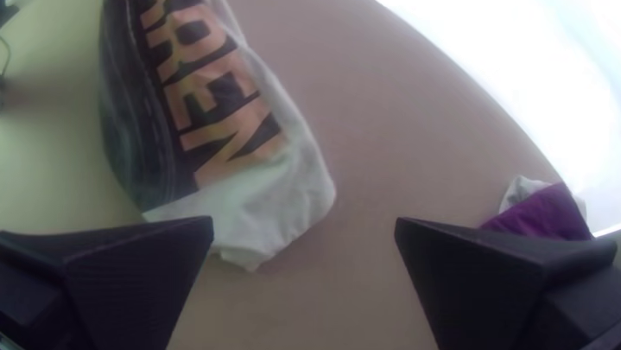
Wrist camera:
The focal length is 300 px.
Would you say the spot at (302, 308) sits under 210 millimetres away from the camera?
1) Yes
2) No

2

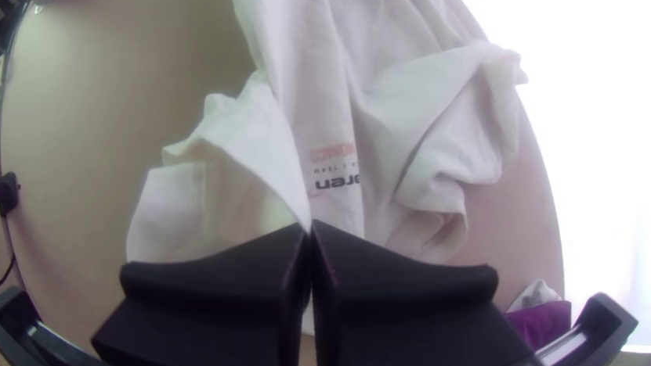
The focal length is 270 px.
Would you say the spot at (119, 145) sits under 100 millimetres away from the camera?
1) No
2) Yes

1

